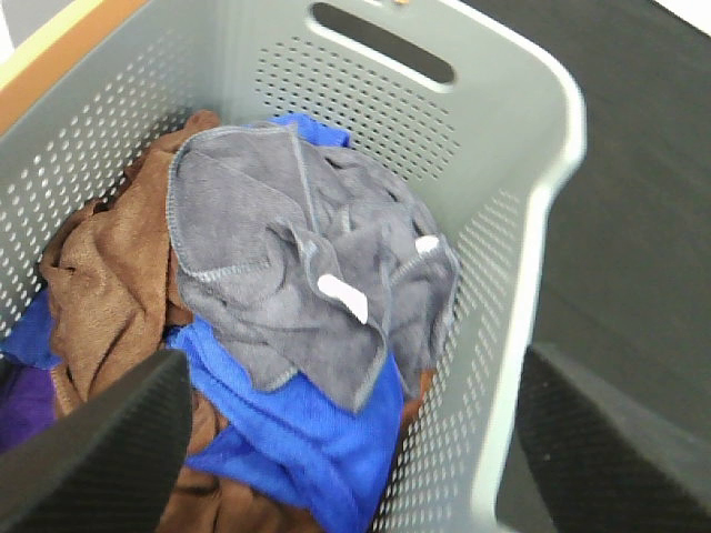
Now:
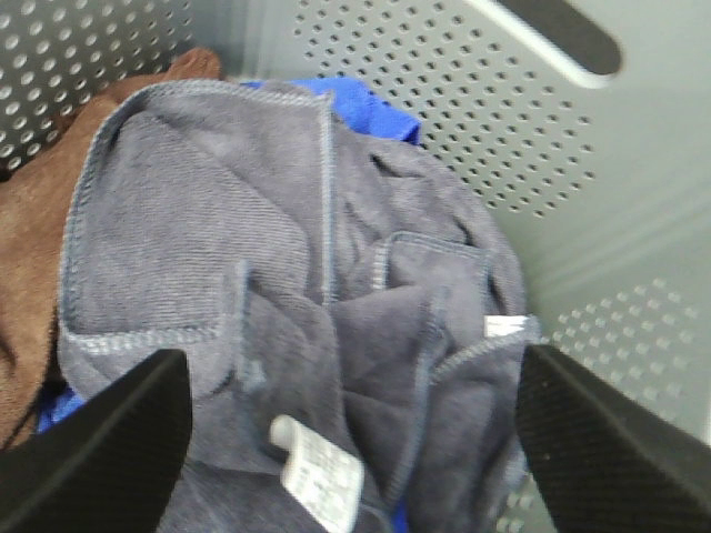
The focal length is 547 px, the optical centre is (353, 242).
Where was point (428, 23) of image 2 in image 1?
[342, 71]
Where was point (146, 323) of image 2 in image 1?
[229, 263]
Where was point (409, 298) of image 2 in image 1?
[369, 231]
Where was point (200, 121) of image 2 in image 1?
[225, 151]
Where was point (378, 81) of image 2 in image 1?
[316, 112]
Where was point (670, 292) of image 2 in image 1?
[509, 195]
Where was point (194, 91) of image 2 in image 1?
[219, 134]
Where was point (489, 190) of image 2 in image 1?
[401, 169]
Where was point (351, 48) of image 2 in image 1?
[295, 94]
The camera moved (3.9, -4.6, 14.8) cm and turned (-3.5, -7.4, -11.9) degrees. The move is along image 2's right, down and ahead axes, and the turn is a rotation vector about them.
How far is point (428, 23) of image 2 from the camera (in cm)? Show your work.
In image 1: (342, 71)
Lens distortion: small
Without the rotation = (342, 71) rotated by (3.5, 7.4, 11.9) degrees = (453, 41)
Shift in x = 453 - 428 = 25 px
Pixels from centre = 453 - 353 = 100 px
Depth = (focal length · move right - pixels from centre · move ahead) / shift = (547 · 3.9 - 100 · 14.8) / 25 = (2133.3 - 1480) / 25 = 653.3 / 25 = 26.1 cm
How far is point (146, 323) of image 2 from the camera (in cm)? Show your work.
In image 1: (229, 263)
Lens distortion: small
Without the rotation = (229, 263) rotated by (3.5, 7.4, 11.9) degrees = (303, 211)
Shift in x = 303 - 146 = 157 px
Pixels from centre = 303 - 353 = -50 px
Depth = (focal length · move right - pixels from centre · move ahead) / shift = (547 · 3.9 - (-50) · 14.8) / 157 = (2133.3 - (-740)) / 157 = 2873.3 / 157 = 18.3 cm
